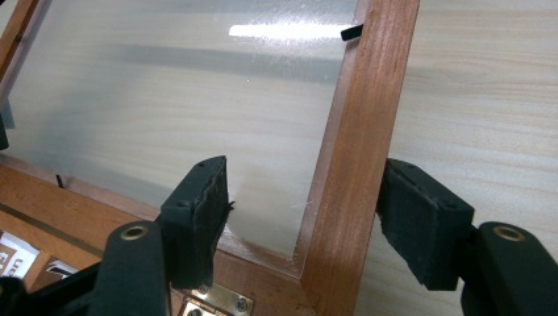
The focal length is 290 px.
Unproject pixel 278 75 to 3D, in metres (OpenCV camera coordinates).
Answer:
(0.000, -0.059, 0.205)

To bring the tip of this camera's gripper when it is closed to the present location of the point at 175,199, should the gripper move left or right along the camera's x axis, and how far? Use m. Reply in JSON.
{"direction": "left", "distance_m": 0.034}

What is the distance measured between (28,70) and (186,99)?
215mm

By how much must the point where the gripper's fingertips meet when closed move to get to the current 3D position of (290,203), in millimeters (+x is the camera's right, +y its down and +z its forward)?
(-2, 19, 49)

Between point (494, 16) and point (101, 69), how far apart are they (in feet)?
1.033

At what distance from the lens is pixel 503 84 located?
15.9 centimetres

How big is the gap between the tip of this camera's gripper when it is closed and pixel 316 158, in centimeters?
5.8

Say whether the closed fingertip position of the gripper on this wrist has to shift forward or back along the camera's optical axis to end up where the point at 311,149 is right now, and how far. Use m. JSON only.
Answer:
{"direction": "forward", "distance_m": 0.060}

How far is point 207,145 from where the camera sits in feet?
0.635

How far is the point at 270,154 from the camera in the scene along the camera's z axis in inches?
7.00

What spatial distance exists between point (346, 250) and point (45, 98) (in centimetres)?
31.7

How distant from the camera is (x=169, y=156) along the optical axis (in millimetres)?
198

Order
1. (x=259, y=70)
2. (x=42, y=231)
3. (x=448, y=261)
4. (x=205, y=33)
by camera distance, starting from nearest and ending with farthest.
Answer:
(x=448, y=261), (x=42, y=231), (x=259, y=70), (x=205, y=33)

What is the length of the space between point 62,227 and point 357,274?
0.390 ft

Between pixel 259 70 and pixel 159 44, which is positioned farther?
pixel 159 44

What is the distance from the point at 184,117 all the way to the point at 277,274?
0.157 meters

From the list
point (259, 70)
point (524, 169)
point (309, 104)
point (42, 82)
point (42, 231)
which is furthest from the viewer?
point (42, 82)

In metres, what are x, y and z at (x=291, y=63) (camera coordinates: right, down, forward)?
(0.009, -0.068, 0.207)

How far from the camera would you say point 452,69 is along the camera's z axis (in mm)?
172

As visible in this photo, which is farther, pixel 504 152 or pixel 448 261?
pixel 504 152

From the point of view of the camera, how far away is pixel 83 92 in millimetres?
258

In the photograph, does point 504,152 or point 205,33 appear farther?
point 205,33

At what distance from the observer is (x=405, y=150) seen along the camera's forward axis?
0.516 ft

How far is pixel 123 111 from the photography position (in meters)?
0.231

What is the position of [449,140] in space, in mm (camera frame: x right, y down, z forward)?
(92, -9, 154)

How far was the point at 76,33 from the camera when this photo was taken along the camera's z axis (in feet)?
1.010

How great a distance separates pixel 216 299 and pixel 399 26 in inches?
4.17
